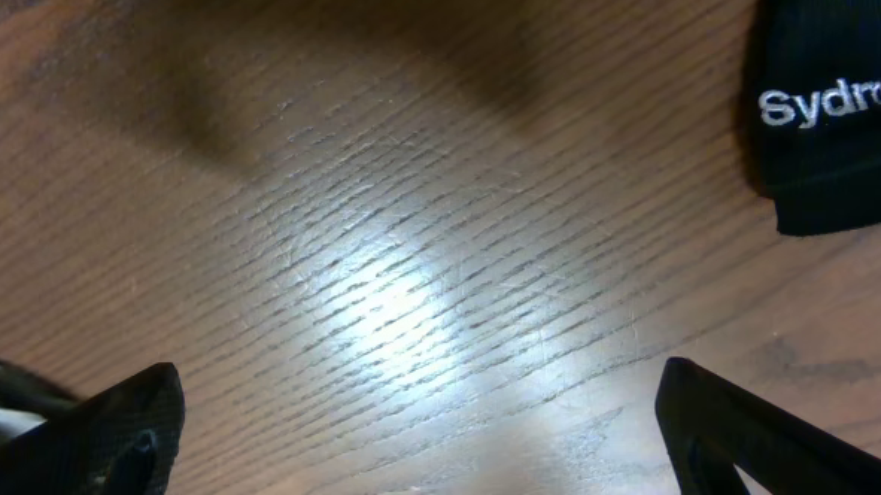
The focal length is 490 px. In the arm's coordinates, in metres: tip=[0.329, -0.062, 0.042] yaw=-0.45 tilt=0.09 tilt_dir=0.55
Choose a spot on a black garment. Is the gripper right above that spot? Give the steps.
Black garment: pixel (823, 78)
Spot straight below the gripper: (407, 280)
Offset right in the image ≈ 0.102 m
Offset up in the image ≈ 0.058 m
Image right, in the arm's axes = (cos(yaw), sin(yaw)) = (cos(-0.45), sin(-0.45)) = (0.900, -0.435)
Image up, in the arm's axes = (-sin(yaw), cos(yaw)) = (0.435, 0.900)
Move = offset right × image right + offset up × image up = 0.102 × (0.900, -0.435) + 0.058 × (0.435, 0.900) = (0.117, 0.008) m
Target = tip + move = (0.329, -0.062) + (0.117, 0.008) = (0.446, -0.054) m
Distance to move = √(0.117² + 0.008²) = 0.117 m
Lined up (within 0.02 m)? 0.117 ≥ 0.02, so no
